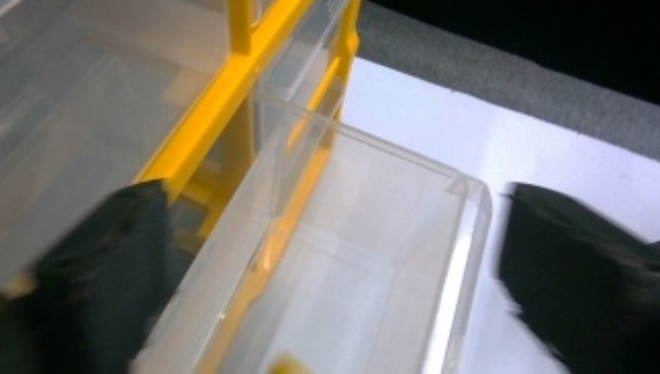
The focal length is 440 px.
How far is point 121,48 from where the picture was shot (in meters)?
0.088

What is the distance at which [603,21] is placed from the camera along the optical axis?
3.747 ft

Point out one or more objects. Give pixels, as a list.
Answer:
- clear drawer (372,254)

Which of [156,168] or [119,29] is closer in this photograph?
[119,29]

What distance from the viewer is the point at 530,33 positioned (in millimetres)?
1240

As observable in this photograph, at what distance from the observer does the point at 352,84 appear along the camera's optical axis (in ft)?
1.460

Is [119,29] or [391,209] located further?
[391,209]

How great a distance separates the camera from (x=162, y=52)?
103 millimetres

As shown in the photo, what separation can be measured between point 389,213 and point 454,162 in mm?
244

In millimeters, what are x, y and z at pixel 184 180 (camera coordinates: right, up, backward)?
(-44, 2, -131)

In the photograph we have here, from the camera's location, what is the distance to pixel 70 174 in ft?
0.276

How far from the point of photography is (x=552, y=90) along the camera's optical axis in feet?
4.221

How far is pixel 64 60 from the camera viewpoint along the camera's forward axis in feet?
0.243

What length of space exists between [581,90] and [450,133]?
3.546ft

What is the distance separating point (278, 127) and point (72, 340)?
11.0cm

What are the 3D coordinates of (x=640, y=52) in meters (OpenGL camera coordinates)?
(0.769, 0.335, -1.167)

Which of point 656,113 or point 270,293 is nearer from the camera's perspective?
point 270,293
